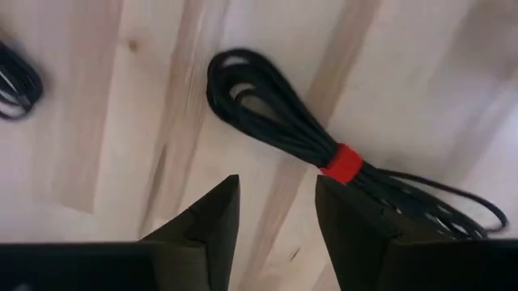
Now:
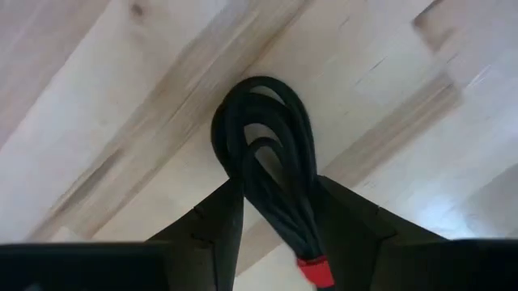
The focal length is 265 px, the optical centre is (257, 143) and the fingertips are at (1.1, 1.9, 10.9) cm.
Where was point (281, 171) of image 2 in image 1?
[273, 111]
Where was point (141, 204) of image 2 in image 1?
[197, 178]
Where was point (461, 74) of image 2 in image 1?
out of view
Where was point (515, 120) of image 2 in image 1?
out of view
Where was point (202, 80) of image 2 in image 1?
[193, 72]
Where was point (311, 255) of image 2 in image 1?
[327, 160]
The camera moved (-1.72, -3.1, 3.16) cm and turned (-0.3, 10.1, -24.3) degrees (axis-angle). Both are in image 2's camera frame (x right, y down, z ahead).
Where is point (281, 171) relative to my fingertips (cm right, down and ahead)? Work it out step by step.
Same point in image 1: (273, 111)
Lens distortion: small
Corrected for the turn = (273, 111) rotated by (0.3, -10.1, 24.3) degrees = (240, 109)
Disparity in y = 109 − 171 = -62 px
Pixels from centre = 109 − 143 = -34 px
Depth = (focal length × move down − pixels from centre × move ahead) / disparity = (265 × (-3.1) − (-34) × 3.16) / (-62) = (-821.5 − (-107.44)) / (-62) = -714.06 / (-62) = 11.5 cm
Right of the camera = (x − centre x) × depth / focal length = (281 − 257) × 11.5 / 265 = 1.0 cm
Down from the camera = (y − centre y) × depth / focal length = (171 − 143) × 11.5 / 265 = 1.2 cm
Offset = (right, down, depth) − fingertips = (1.0, 1.2, 11.5) − (1.1, 1.9, 10.9) = (-0.1, -0.7, 0.6) cm
Would the fingertips close on that exact spot? maybe
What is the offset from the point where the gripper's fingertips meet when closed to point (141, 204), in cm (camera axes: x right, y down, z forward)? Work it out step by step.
Same point in image 1: (197, 178)
Lens distortion: small
Corrected for the turn = (197, 178) rotated by (0.3, -10.1, 24.3) degrees = (137, 139)
Disparity in y = 139 − 204 = -65 px
Pixels from centre = 139 − 143 = -4 px
Depth = (focal length × move down − pixels from centre × move ahead) / disparity = (265 × (-3.1) − (-4) × 3.16) / (-65) = (-821.5 − (-12.64)) / (-65) = -808.86 / (-65) = 12.4 cm
Right of the camera = (x − centre x) × depth / focal length = (141 − 257) × 12.4 / 265 = -5.4 cm
Down from the camera = (y − centre y) × depth / focal length = (204 − 143) × 12.4 / 265 = 2.9 cm
Offset = (right, down, depth) − fingertips = (-5.4, 2.9, 12.4) − (1.1, 1.9, 10.9) = (-6.5, 1.0, 1.5) cm
Would the fingertips close on that exact spot? no
